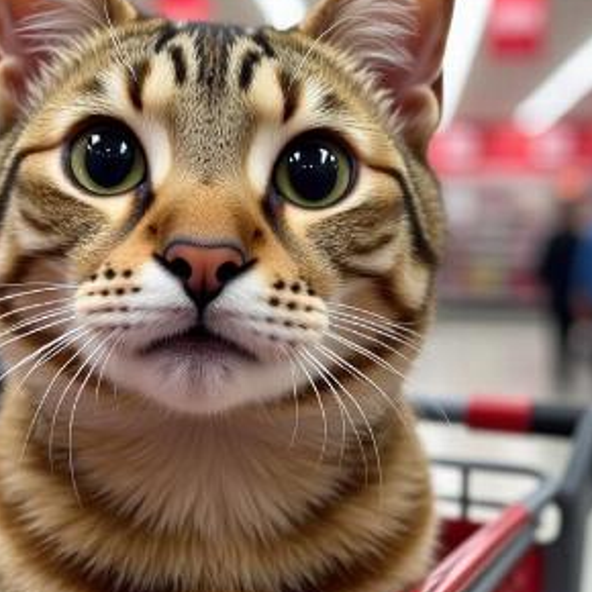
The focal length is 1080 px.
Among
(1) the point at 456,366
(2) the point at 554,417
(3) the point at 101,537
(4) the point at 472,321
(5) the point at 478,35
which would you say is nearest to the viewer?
(3) the point at 101,537

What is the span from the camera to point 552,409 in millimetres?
1269

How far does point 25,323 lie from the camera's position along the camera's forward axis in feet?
2.66

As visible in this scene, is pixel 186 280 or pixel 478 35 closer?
pixel 186 280

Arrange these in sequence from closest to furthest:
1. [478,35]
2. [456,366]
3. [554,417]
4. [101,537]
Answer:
[101,537], [554,417], [456,366], [478,35]

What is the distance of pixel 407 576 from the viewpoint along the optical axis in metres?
0.90

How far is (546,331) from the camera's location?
13.8 metres

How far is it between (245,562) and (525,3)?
7.52 m

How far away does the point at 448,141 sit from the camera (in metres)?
18.6

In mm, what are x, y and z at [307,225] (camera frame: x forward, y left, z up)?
(843, -8, 54)

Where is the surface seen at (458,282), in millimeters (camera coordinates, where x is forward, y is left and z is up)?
(17050, -2519, 190)

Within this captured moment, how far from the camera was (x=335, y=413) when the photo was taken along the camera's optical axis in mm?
893

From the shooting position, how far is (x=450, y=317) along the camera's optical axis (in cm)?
1619

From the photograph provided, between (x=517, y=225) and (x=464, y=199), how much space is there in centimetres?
95

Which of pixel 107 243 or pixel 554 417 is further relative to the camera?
pixel 554 417

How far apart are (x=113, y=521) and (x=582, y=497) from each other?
547 mm

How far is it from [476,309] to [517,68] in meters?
4.23

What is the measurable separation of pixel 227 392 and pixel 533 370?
29.5 feet

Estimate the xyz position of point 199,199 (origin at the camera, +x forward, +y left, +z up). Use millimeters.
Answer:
(778, 70, 69)

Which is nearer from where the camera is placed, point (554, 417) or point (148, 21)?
point (148, 21)

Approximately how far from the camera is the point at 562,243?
30.5 feet

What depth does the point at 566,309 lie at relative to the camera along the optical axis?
9.11 meters

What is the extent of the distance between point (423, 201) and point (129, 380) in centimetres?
37
